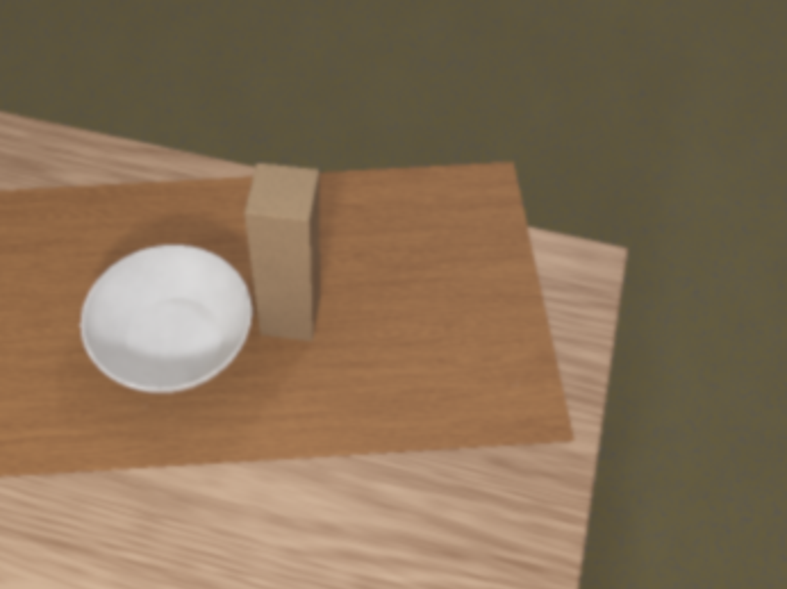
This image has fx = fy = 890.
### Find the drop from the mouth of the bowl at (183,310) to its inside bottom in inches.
1.7

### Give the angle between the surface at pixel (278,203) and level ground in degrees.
1

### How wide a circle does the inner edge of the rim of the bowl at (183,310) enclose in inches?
5.7

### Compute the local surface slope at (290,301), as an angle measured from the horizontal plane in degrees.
90

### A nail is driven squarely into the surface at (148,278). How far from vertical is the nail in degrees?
53

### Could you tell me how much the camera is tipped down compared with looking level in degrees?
57

